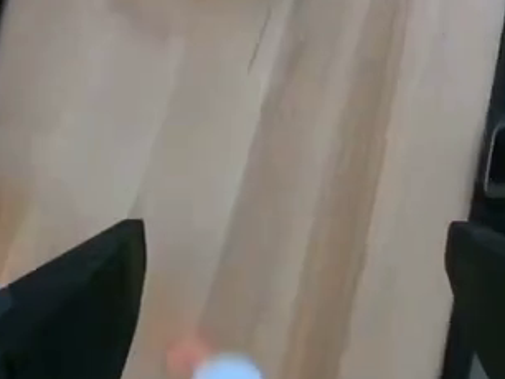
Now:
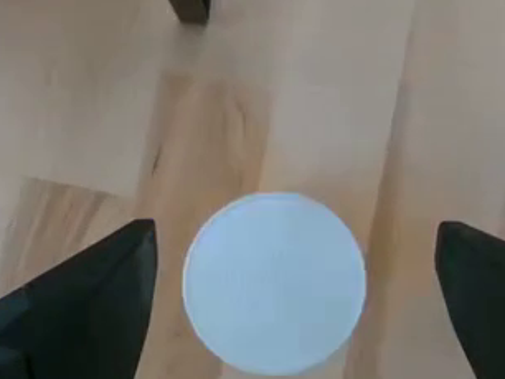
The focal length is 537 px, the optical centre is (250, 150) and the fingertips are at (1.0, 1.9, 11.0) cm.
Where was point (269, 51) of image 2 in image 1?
[30, 154]
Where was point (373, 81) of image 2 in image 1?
[116, 188]
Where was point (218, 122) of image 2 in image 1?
out of view
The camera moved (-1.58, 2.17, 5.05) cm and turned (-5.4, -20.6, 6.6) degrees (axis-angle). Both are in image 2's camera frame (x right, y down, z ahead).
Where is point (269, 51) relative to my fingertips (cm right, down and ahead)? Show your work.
Same point in image 1: (30, 154)
Lens distortion: small
Without the rotation = (30, 154) rotated by (5.4, 20.6, -6.6) degrees = (233, 117)
Parallax in y = 117 - 51 = 66 px
Pixels from centre = 117 - 150 = -33 px
Depth = (focal length · move down - pixels from centre · move ahead) / parallax = (537 · 2.17 - (-33) · 5.05) / 66 = (1165.29 - (-166.65)) / 66 = 1331.94 / 66 = 20.2 cm
Right of the camera = (x - centre x) · depth / focal length = (269 - 250) · 20.2 / 537 = 0.7 cm
Down from the camera = (y - centre y) · depth / focal length = (51 - 150) · 20.2 / 537 = -3.7 cm
Offset = (right, down, depth) - fingertips = (0.7, -3.7, 20.2) - (1.0, 1.9, 11.0) = (-0.3, -5.6, 9.2) cm
Between the fingers? no
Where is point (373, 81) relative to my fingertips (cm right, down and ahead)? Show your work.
Same point in image 1: (116, 188)
Lens distortion: small
Without the rotation = (116, 188) rotated by (5.4, 20.6, -6.6) degrees = (314, 140)
Parallax in x = 314 - 373 = -59 px
Pixels from centre = 314 - 250 = 64 px
Depth = (focal length · move right - pixels from centre · move ahead) / parallax = (537 · (-1.58) - 64 · 5.05) / (-59) = (-848.46 - 323.2) / (-59) = -1171.66 / (-59) = 19.9 cm
Right of the camera = (x - centre x) · depth / focal length = (373 - 250) · 19.9 / 537 = 4.6 cm
Down from the camera = (y - centre y) · depth / focal length = (81 - 150) · 19.9 / 537 = -2.6 cm
Offset = (right, down, depth) - fingertips = (4.6, -2.6, 19.9) - (1.0, 1.9, 11.0) = (3.6, -4.5, 8.9) cm
Between the fingers? no
